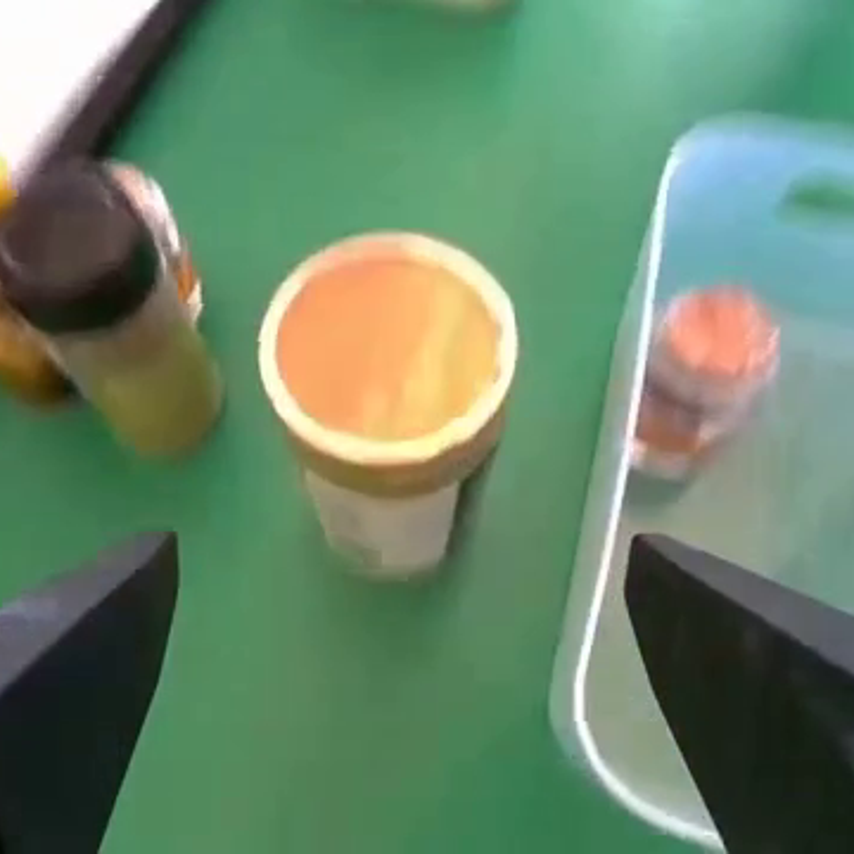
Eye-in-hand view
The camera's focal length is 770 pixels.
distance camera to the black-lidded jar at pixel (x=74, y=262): 20.0 cm.
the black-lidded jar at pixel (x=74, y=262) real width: 4.3 cm.
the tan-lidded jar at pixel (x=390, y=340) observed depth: 18.9 cm.
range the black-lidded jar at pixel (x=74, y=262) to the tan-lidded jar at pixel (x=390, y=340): 8.5 cm.
